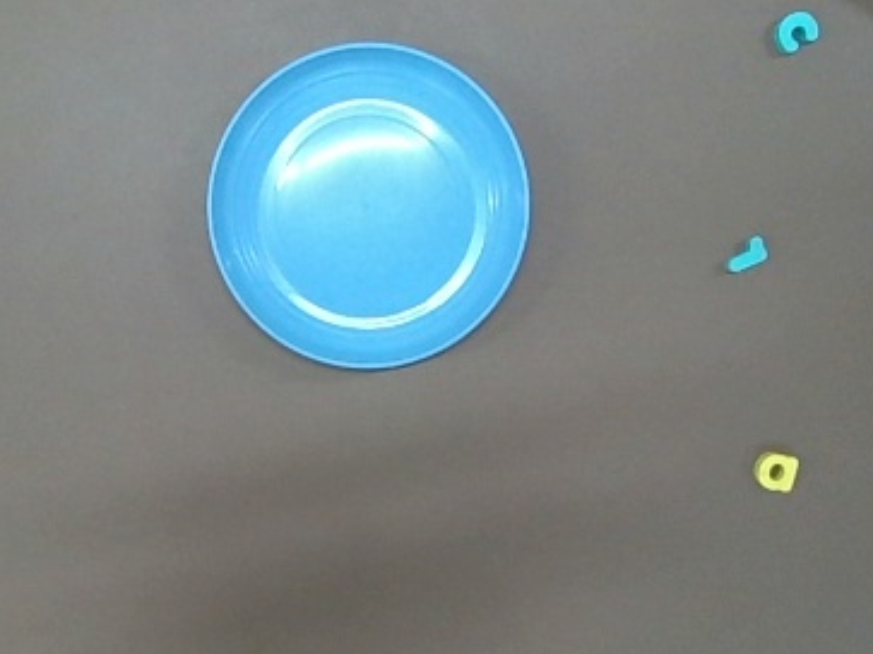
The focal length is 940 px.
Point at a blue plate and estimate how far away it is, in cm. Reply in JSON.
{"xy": [366, 179], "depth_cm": 58.5}
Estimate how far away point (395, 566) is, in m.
0.629
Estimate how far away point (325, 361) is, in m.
0.590
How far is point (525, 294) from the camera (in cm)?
60.4
